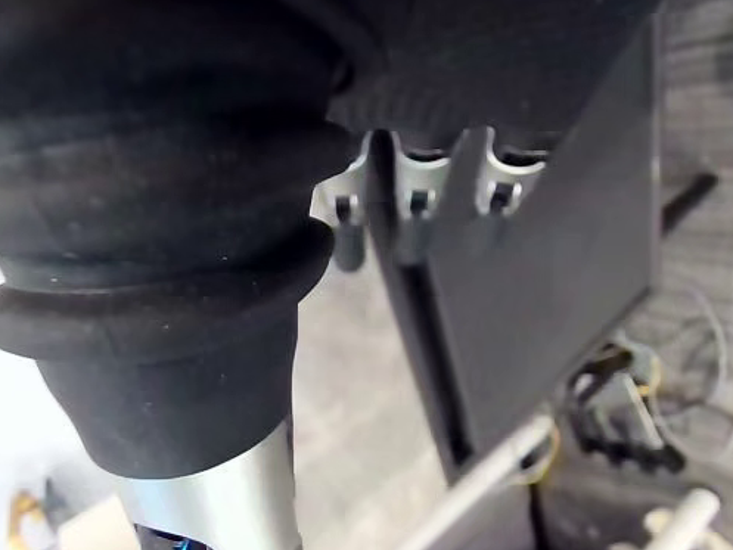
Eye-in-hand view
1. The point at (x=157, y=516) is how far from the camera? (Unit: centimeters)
7.8 centimeters, roughly.
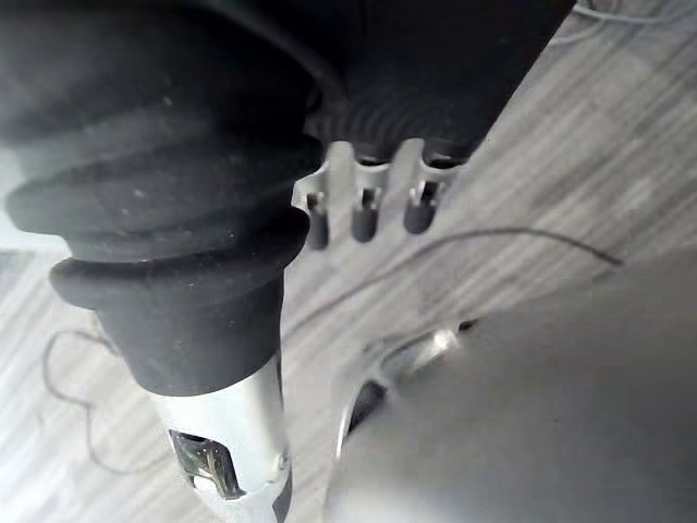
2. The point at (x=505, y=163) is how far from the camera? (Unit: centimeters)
51.7 centimeters, roughly.
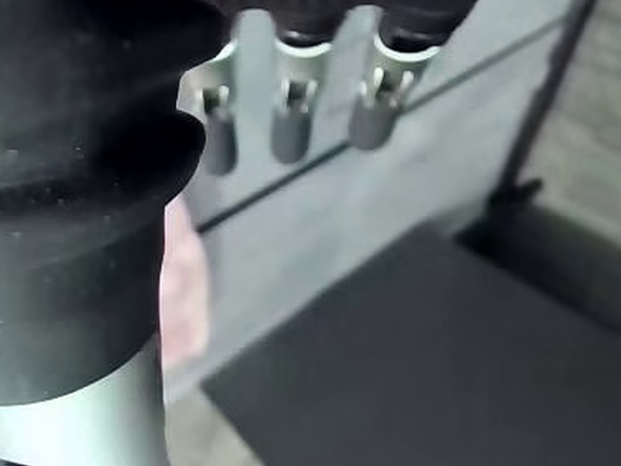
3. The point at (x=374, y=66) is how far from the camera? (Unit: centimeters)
12.9 centimeters, roughly.
